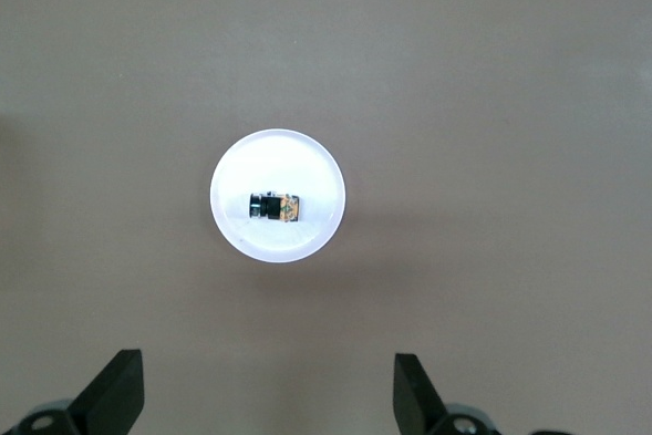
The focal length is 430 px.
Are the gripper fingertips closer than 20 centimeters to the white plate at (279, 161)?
no

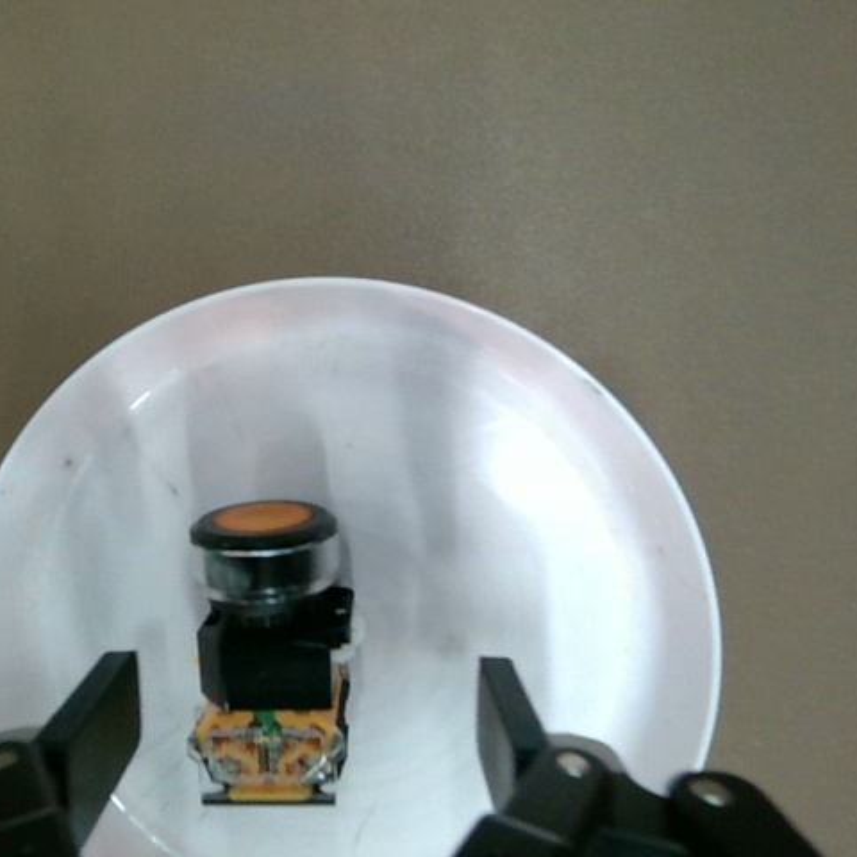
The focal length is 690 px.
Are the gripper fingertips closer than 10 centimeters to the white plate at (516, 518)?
yes

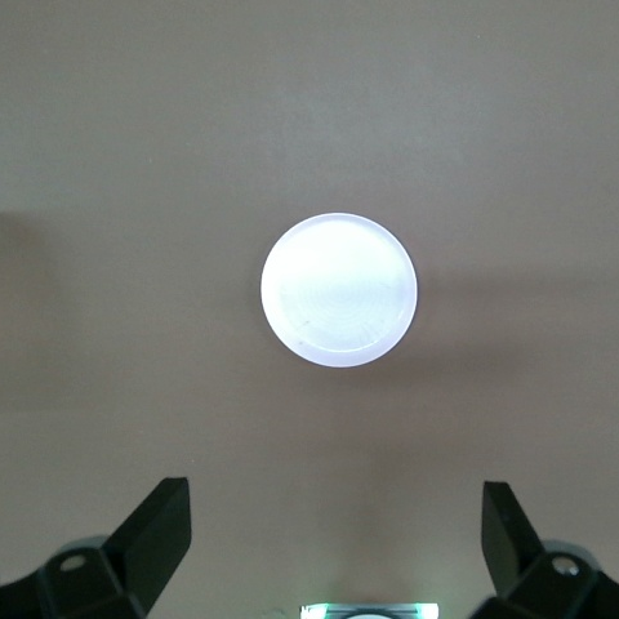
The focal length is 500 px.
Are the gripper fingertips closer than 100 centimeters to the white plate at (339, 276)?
yes

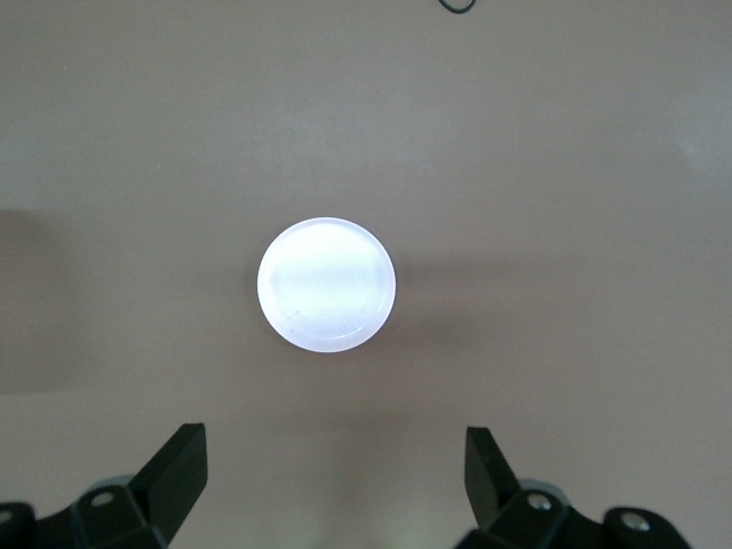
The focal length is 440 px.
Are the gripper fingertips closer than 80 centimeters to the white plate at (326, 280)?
yes

